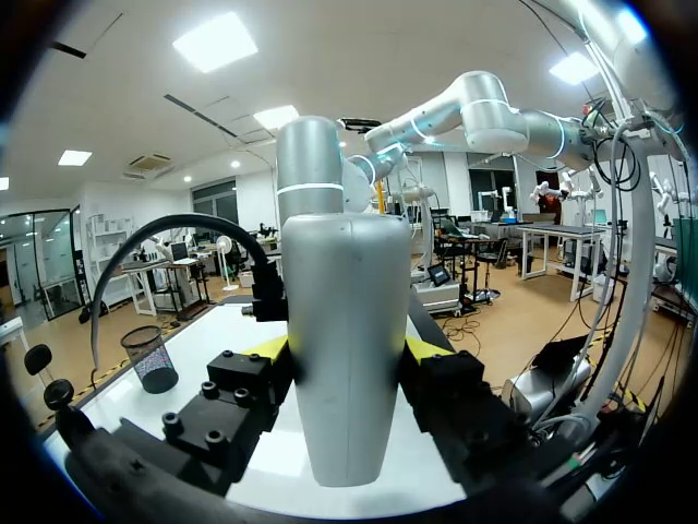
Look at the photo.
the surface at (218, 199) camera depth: 5.31 m
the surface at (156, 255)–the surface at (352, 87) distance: 3.97 m
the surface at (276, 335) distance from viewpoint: 0.47 m
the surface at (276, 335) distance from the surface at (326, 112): 3.40 m
